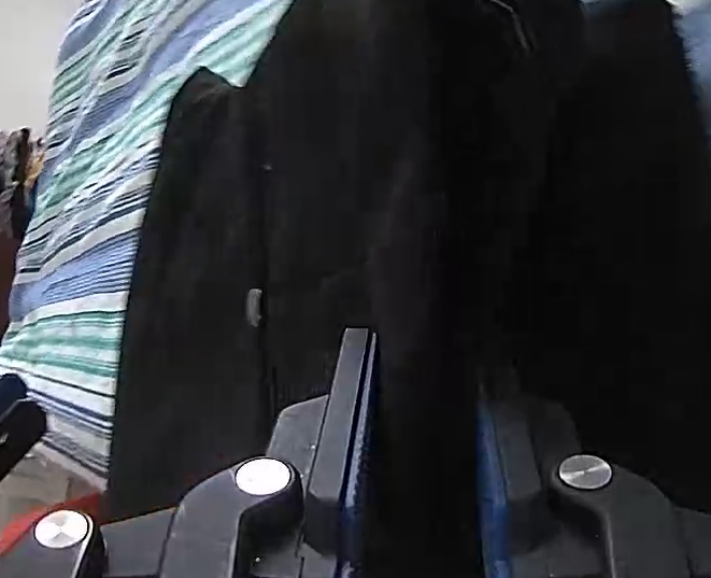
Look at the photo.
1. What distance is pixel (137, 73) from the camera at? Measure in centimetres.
About 60 centimetres.
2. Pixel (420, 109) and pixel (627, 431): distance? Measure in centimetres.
About 8 centimetres.
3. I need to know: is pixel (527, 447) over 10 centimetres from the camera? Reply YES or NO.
NO.
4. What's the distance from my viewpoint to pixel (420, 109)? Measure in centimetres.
About 11 centimetres.
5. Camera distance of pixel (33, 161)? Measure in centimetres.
About 171 centimetres.
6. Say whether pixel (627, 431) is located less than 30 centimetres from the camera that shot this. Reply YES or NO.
YES.
